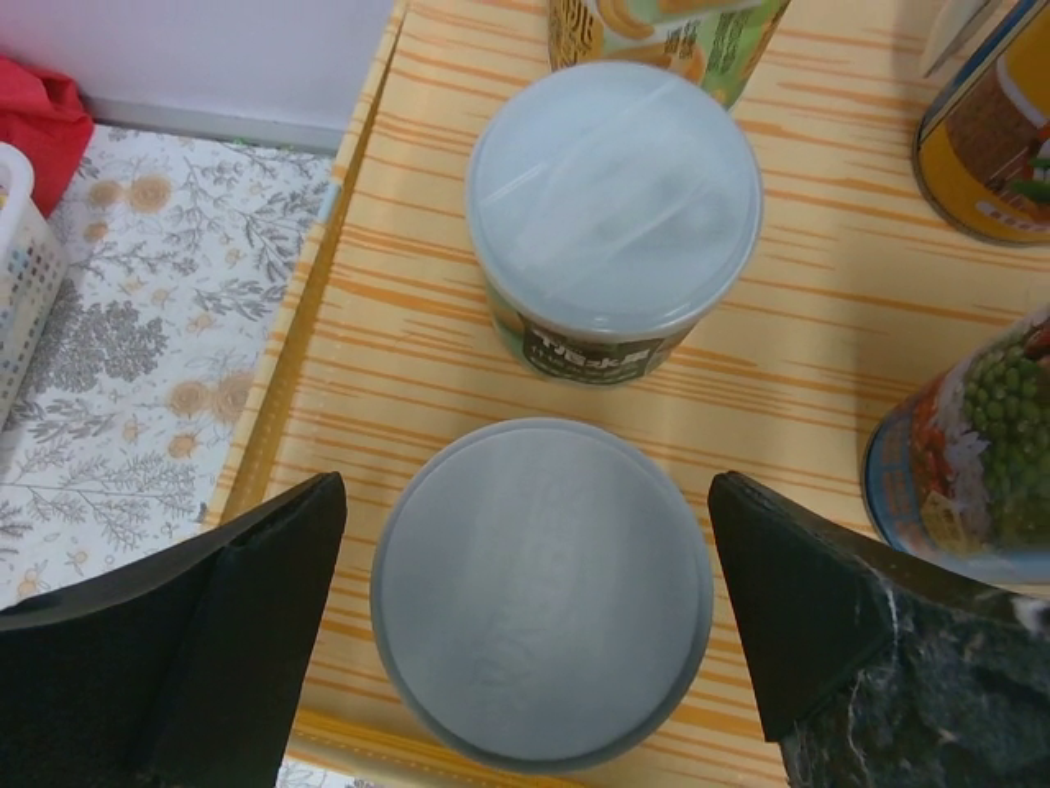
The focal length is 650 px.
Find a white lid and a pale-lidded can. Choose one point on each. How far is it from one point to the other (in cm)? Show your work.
White lid: at (614, 184), depth ≈ 14.4 cm
Pale-lidded can: at (957, 460), depth ≈ 14.8 cm
Difference in the image plane ≈ 10.2 cm
Depth difference = 14.8 - 14.4 = 0.4 cm
Straight-line distance = sqrt(difference in the image plane^2 + depth difference^2) = sqrt(10.2^2 + 0.4^2) = 10.2 cm
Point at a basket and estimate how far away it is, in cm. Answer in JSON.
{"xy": [35, 261], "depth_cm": 49.1}
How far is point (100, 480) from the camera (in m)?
0.497
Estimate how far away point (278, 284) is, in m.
0.544
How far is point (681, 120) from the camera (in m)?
0.146
